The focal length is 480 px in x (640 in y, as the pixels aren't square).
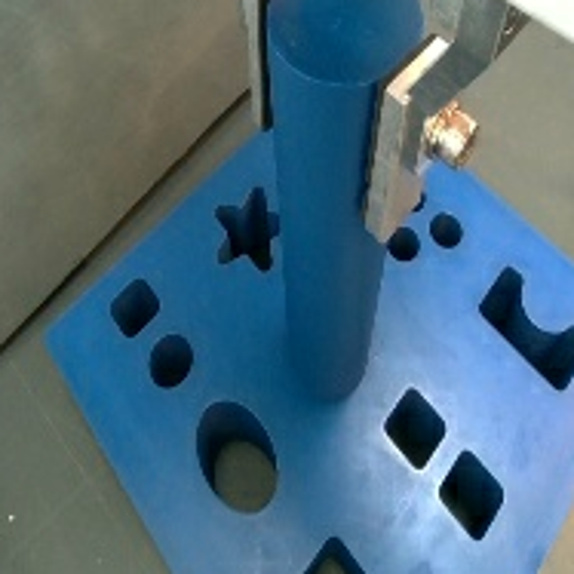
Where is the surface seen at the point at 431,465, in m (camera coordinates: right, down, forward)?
(0.067, 0.061, 0.223)

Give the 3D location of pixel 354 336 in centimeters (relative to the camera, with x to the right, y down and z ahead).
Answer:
(2.7, 1.5, 19.3)

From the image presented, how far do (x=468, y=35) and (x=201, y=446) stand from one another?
0.190 meters

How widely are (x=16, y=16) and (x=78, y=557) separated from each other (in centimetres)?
24.4

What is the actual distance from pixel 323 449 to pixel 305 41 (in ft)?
0.501

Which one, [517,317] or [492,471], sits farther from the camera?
[517,317]

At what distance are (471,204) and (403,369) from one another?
9.1 centimetres

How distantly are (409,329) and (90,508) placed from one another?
0.617 ft

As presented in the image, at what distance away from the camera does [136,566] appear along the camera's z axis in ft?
0.847

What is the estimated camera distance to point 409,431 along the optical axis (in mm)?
264

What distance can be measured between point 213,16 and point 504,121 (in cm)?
23.9

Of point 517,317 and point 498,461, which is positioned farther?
point 517,317

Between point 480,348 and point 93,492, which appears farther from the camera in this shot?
point 93,492

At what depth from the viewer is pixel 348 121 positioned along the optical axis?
11.6 centimetres

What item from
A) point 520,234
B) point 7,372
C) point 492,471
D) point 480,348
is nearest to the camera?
point 492,471

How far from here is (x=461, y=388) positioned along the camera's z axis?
0.236 meters

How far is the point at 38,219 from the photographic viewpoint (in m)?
0.314

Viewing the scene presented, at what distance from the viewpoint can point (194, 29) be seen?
1.188ft

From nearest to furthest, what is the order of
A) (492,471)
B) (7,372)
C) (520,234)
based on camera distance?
(492,471) < (520,234) < (7,372)

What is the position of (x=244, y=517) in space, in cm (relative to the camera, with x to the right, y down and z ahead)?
(-1.9, 7.7, 21.9)

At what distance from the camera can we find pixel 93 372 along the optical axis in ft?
0.813

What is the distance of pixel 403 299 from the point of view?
0.839 ft

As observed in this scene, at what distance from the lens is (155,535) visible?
218 mm
